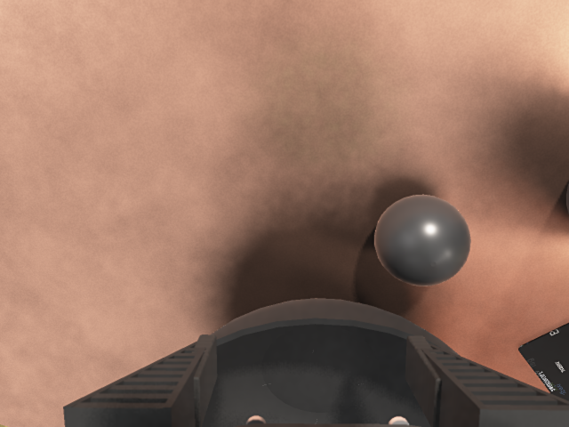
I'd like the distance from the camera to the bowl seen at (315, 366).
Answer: 24.6 centimeters.
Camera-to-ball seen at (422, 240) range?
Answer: 16.5 centimeters.
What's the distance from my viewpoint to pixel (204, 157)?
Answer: 19.8 centimeters.
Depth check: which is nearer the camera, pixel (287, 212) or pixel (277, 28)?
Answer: Pixel (277, 28).
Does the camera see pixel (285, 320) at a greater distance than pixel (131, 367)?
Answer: No.
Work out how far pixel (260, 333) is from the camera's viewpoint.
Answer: 23.4 centimeters.
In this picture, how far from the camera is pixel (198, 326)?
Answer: 24.4 centimeters.
